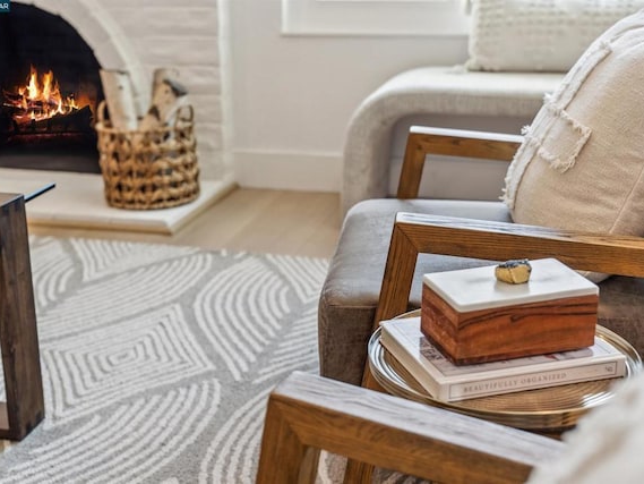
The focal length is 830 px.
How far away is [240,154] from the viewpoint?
3.47 m

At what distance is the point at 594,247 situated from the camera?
1.21 meters

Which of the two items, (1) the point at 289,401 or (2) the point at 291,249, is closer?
(1) the point at 289,401

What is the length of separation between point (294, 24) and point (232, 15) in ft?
0.83

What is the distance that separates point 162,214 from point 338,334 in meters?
1.63

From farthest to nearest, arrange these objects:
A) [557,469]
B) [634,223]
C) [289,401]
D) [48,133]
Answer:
[48,133], [634,223], [289,401], [557,469]

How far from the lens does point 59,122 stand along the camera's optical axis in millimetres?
2335

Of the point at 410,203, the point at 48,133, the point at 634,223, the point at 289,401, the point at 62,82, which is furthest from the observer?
the point at 62,82

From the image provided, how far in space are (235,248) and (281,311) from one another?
548 millimetres

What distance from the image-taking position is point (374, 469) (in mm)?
1432

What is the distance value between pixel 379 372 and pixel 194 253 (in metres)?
1.72

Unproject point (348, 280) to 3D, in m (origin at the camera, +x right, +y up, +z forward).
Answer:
(0.05, -0.07, 1.46)

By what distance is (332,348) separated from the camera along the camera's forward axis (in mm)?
1433

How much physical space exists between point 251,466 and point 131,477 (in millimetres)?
221

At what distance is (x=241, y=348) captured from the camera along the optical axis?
202cm

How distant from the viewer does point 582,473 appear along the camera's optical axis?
407 millimetres

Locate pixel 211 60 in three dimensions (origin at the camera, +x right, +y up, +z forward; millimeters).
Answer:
(-433, 706, 3220)

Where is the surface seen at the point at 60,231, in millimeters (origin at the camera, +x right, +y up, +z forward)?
(-922, 36, 2913)

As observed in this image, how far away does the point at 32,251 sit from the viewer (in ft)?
8.86

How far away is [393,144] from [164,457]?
1625mm

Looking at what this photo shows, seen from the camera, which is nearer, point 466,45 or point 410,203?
point 410,203

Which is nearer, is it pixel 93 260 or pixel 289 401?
pixel 289 401

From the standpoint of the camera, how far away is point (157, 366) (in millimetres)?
1935
